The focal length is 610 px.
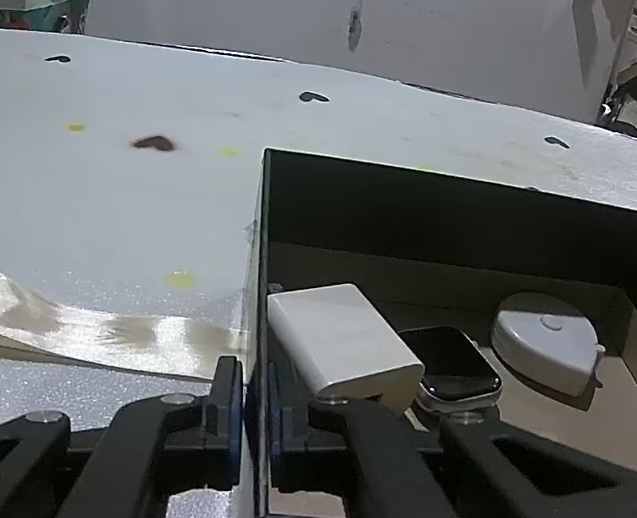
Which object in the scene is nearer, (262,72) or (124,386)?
(124,386)

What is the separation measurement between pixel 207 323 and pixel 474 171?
287 mm

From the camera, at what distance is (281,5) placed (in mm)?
1121

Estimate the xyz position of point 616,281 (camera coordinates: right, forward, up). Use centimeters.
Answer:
(15.3, 28.9, -1.3)

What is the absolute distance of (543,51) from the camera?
1154 millimetres

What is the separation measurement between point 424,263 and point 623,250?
10.5 cm

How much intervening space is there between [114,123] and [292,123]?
0.141 m

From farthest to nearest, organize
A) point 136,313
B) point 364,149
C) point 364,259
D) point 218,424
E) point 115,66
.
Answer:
1. point 115,66
2. point 364,149
3. point 364,259
4. point 136,313
5. point 218,424

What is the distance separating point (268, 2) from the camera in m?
1.118

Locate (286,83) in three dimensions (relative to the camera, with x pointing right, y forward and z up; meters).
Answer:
(-0.029, 0.568, 0.167)

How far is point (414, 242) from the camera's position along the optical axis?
10.61 inches

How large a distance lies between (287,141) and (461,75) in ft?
2.804

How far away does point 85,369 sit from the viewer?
210mm

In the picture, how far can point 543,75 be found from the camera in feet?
3.868

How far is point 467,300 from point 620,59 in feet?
3.742

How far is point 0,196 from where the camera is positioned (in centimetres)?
29.9

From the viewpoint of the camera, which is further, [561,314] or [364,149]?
[364,149]

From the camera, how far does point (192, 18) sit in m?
1.130

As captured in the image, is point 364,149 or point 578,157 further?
point 578,157

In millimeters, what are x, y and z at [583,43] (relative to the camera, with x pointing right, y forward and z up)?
(562, 1142, 437)

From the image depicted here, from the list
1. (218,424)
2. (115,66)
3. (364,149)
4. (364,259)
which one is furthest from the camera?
(115,66)

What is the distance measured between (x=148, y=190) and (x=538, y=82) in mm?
1066

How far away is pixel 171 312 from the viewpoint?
0.821ft
